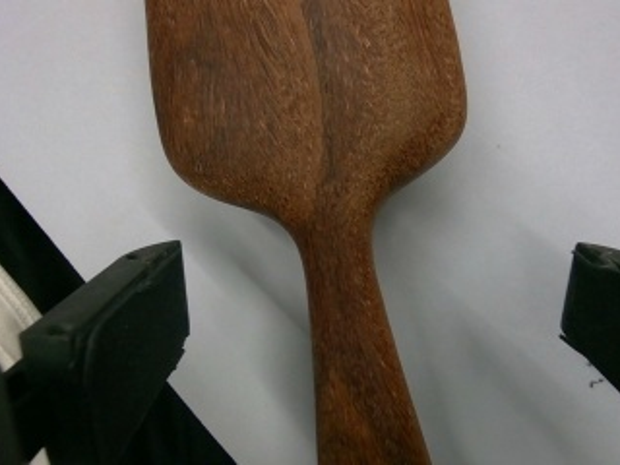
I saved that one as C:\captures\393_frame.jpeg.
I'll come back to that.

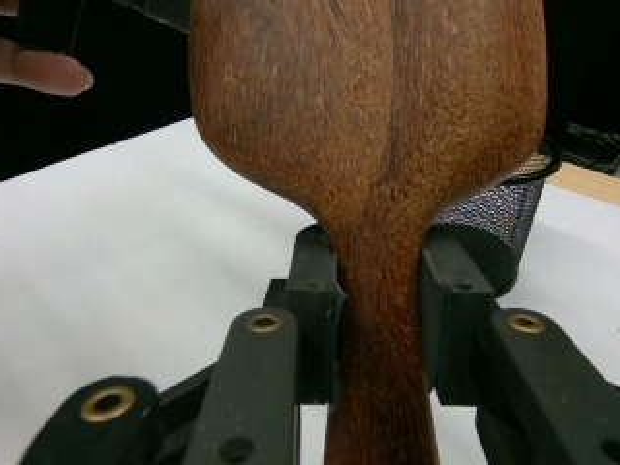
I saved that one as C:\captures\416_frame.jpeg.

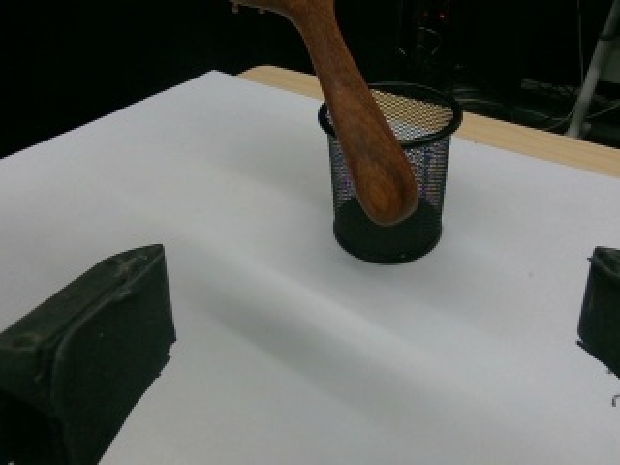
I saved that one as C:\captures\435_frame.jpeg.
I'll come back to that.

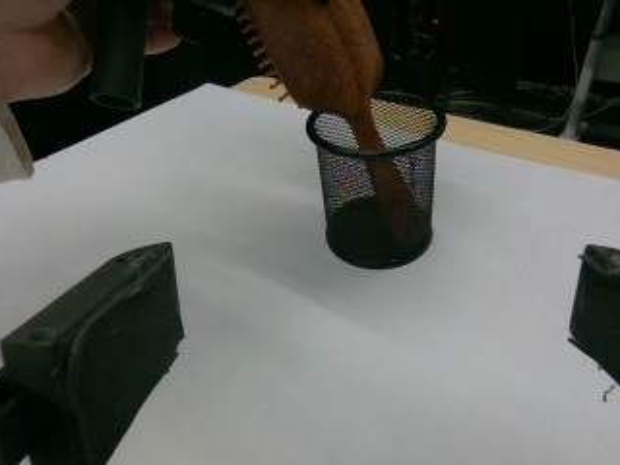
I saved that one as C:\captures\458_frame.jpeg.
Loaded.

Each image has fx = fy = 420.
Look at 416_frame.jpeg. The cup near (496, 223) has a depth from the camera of 24 cm.
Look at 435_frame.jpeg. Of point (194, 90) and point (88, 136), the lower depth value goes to point (88, 136).
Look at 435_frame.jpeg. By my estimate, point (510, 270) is 28 cm from the camera.
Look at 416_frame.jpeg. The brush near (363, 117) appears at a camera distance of 7 cm.
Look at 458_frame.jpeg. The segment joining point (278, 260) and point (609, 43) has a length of 155 cm.
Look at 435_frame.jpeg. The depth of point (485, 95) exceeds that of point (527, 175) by 136 cm.
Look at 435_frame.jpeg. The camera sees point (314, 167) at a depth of 40 cm.
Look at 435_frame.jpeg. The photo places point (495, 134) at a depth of 45 cm.
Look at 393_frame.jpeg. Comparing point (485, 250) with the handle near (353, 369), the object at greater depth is point (485, 250).
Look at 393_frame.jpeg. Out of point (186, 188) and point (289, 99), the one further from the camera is point (186, 188).
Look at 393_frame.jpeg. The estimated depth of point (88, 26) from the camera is 17 cm.
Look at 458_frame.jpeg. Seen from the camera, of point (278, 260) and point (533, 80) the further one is point (533, 80).
